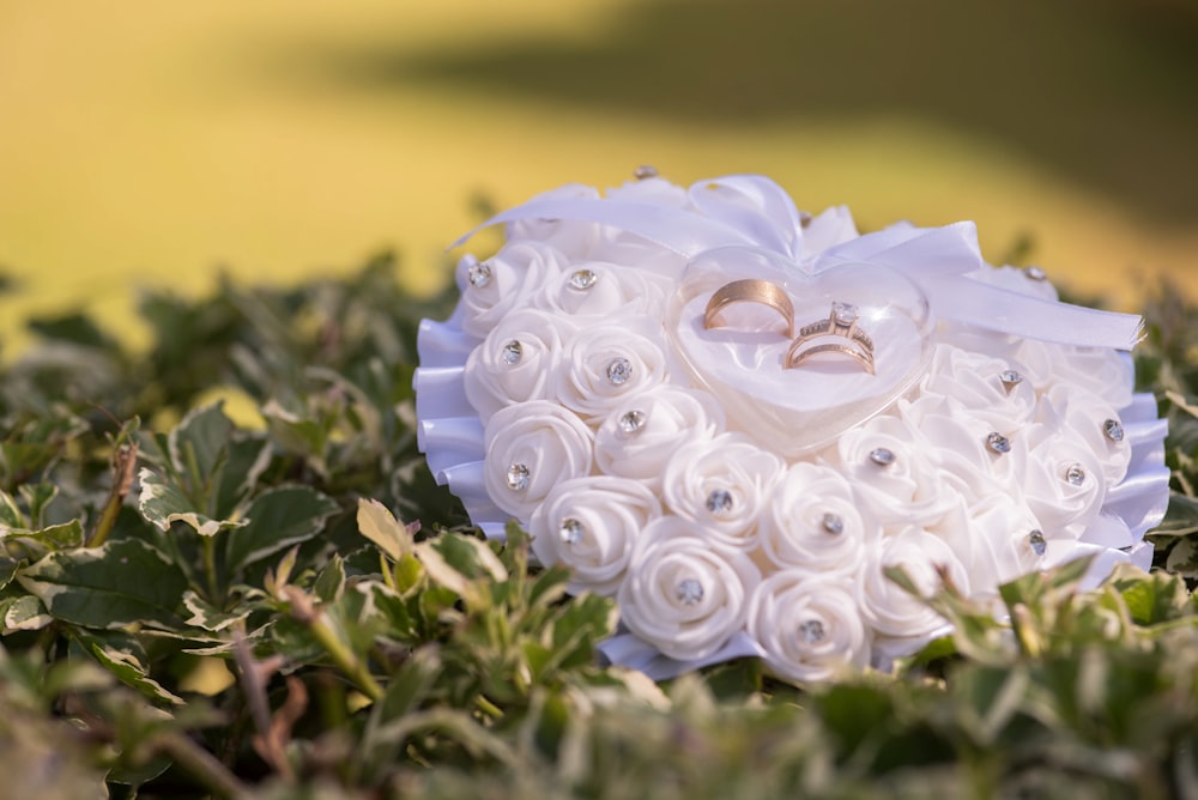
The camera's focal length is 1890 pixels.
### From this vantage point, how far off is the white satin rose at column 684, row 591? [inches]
14.6

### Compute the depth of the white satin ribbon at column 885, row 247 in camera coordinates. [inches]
17.2

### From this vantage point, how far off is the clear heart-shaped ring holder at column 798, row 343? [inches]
16.1

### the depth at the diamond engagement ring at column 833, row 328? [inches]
16.0

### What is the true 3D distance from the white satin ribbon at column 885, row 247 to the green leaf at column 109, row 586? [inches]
7.6

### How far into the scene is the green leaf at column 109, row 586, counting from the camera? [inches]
16.9

